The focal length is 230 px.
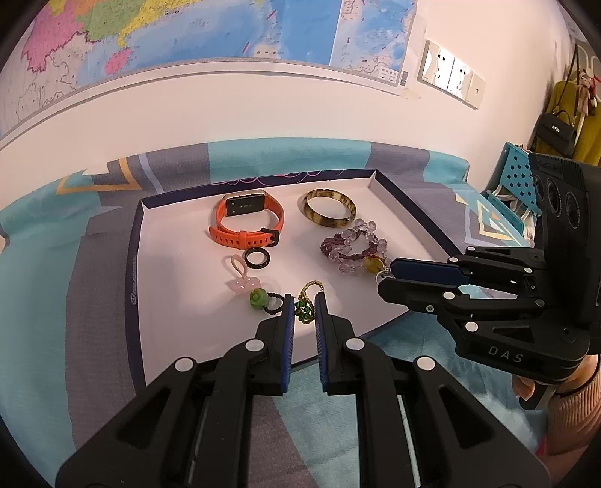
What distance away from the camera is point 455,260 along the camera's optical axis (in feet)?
0.458

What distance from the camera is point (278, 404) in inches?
4.70

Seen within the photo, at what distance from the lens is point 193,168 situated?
259 mm

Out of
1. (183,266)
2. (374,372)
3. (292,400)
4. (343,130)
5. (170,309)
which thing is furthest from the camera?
(343,130)

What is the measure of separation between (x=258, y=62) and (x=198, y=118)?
0.103 meters

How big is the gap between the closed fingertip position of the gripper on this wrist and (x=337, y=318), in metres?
0.037

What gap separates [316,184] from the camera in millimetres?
273

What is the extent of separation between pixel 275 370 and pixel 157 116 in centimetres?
29.6

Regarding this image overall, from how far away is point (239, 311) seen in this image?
6.30 inches

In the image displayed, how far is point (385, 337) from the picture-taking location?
16.3 centimetres

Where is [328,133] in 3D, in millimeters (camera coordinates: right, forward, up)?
(40, 325, 165)

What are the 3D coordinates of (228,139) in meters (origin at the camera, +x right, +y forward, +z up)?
(-0.098, 0.275, 0.136)

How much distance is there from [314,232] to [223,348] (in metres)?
0.141

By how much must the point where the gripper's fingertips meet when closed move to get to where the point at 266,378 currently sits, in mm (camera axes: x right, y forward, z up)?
(-12, -64, -11)

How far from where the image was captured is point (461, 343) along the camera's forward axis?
0.086 metres

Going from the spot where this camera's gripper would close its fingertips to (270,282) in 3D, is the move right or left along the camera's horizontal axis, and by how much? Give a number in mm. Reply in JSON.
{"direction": "left", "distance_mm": 25}

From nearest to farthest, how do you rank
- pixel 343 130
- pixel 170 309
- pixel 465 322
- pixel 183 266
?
pixel 465 322
pixel 170 309
pixel 183 266
pixel 343 130

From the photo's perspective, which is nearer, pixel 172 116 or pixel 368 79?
pixel 172 116

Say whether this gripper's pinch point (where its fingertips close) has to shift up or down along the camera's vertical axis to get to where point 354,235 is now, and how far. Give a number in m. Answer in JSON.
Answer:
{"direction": "up", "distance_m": 0.041}

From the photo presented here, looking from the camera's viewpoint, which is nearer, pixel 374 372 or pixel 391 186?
pixel 374 372

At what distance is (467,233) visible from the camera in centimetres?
28.6

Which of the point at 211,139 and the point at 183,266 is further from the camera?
the point at 211,139

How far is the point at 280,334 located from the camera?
87 mm

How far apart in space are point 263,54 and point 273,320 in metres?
0.288

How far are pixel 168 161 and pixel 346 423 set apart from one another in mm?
318

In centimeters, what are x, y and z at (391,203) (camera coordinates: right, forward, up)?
(11.7, 28.5, 5.0)

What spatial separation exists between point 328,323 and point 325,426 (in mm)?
85
